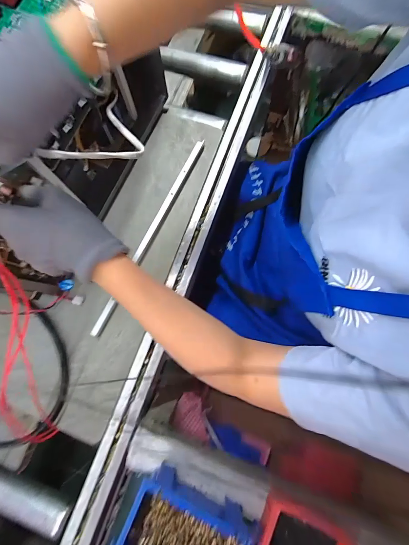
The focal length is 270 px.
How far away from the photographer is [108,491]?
414 millimetres

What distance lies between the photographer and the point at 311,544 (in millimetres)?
357

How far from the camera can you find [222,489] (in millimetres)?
398

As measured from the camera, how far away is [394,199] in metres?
0.19

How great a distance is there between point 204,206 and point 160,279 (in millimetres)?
160

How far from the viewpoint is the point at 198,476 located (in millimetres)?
402

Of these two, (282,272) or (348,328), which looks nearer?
(348,328)

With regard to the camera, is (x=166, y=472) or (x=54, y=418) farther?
(x=54, y=418)

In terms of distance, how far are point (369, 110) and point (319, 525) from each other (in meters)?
0.45

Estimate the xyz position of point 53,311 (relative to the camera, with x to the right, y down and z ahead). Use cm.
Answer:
(-26.0, 6.5, 46.6)

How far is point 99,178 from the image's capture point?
1.713 ft

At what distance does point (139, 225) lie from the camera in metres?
0.51

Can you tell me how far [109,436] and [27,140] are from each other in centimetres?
42.4

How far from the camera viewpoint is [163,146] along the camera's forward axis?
0.53 meters

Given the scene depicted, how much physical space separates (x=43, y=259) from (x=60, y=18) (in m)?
0.20

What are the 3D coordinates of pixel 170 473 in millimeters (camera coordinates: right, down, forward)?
(-46, 265, 379)

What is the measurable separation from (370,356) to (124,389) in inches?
14.54

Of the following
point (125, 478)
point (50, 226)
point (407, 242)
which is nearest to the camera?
point (407, 242)

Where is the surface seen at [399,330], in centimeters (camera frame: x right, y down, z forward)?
(14.0, 4.0, 20.4)

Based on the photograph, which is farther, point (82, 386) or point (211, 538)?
point (82, 386)

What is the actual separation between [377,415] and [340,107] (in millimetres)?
266

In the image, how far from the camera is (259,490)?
1.309 ft

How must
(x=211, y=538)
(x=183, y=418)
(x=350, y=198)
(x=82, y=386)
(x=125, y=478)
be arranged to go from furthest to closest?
(x=183, y=418) > (x=82, y=386) > (x=125, y=478) > (x=211, y=538) > (x=350, y=198)
